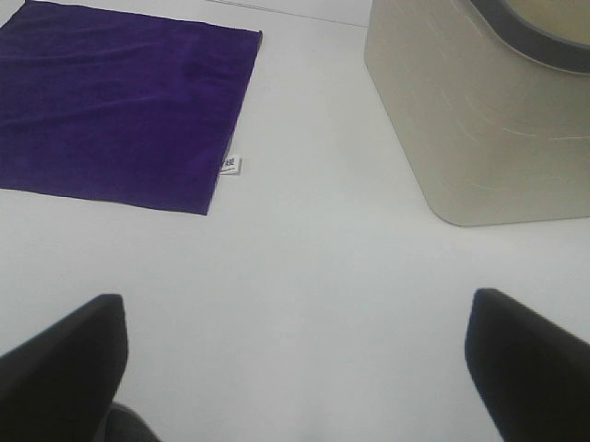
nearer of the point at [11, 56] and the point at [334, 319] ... the point at [334, 319]
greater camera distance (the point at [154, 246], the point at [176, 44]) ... the point at [176, 44]
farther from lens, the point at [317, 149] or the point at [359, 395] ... the point at [317, 149]
